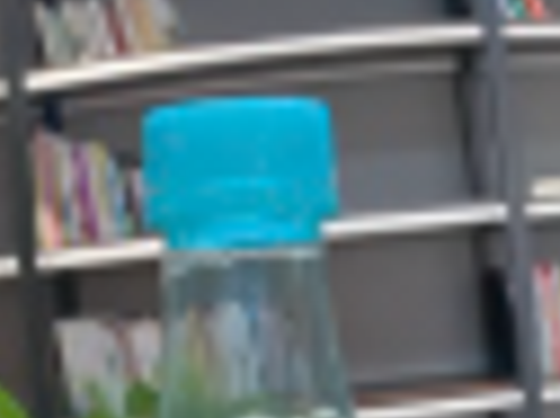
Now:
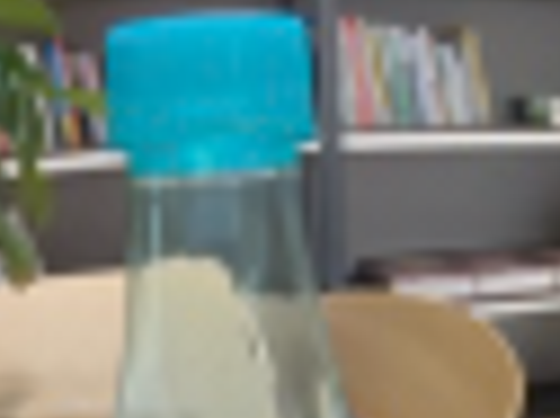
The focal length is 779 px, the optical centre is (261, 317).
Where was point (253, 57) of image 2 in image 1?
moved
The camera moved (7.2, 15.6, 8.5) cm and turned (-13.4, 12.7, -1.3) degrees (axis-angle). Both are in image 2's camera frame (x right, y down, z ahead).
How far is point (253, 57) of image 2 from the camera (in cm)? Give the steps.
Same point in image 1: it moved, so can't triangulate
Estimated depth ≈ 9.8 cm
